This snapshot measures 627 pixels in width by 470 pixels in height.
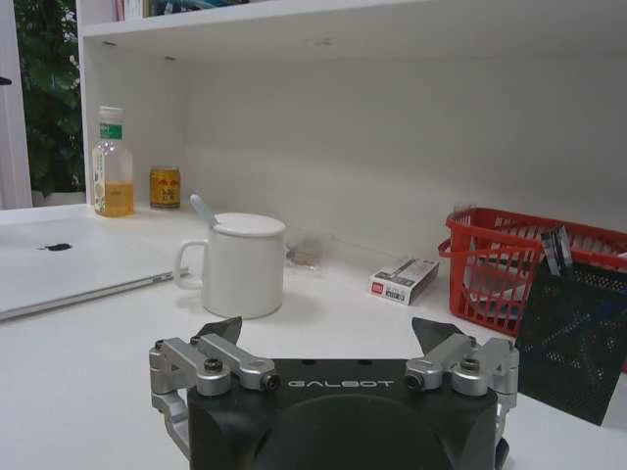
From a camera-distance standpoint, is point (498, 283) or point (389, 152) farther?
point (389, 152)

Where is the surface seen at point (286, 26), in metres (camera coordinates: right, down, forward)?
(-0.029, -0.280, 0.502)

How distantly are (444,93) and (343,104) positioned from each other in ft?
0.593

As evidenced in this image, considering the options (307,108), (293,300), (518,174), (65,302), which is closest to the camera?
(65,302)

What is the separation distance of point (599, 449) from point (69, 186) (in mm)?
2846

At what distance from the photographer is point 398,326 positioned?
42.8cm

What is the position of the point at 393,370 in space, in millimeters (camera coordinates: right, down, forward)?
(29, 46, 132)

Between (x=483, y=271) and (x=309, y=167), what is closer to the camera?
(x=483, y=271)

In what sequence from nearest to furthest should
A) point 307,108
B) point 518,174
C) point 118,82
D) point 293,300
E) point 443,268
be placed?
1. point 293,300
2. point 518,174
3. point 443,268
4. point 307,108
5. point 118,82

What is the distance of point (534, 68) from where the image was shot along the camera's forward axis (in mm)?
514

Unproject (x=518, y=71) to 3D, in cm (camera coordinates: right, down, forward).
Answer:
(29.1, -23.1, 52.5)

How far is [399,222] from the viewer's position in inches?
26.32

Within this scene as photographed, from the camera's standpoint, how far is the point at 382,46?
554 millimetres

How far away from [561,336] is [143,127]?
2.868ft

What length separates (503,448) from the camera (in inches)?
9.64

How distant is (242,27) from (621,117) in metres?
0.507

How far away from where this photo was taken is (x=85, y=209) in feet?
2.576

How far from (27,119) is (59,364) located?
2.534 meters

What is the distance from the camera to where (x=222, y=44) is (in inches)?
25.98

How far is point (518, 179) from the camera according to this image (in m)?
0.549

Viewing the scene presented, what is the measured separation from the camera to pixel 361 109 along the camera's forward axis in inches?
26.47

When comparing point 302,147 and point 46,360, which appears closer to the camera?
point 46,360

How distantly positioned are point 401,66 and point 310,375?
1.995 ft
